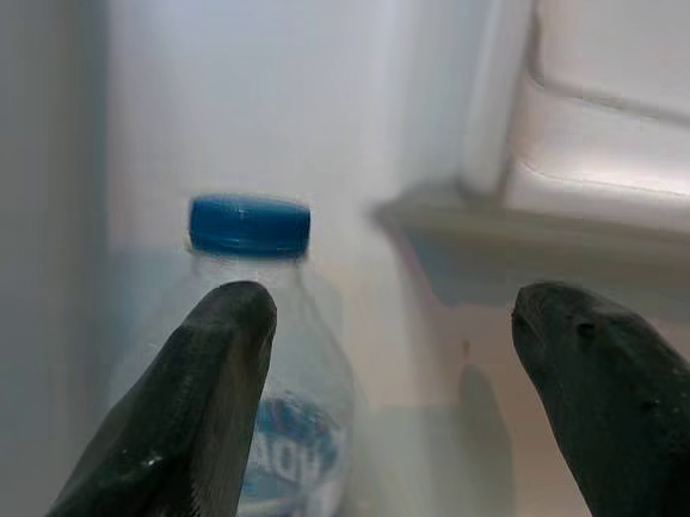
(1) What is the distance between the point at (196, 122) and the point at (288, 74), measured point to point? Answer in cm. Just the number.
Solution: 3.6
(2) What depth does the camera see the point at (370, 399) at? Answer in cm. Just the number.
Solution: 19.3
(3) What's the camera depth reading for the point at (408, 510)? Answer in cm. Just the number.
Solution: 20.4
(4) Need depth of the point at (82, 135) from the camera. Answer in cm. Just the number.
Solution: 16.3
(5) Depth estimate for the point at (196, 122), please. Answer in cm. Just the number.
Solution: 16.9
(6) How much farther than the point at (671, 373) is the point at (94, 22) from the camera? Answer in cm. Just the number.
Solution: 9.7
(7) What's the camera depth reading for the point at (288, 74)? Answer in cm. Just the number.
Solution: 16.5
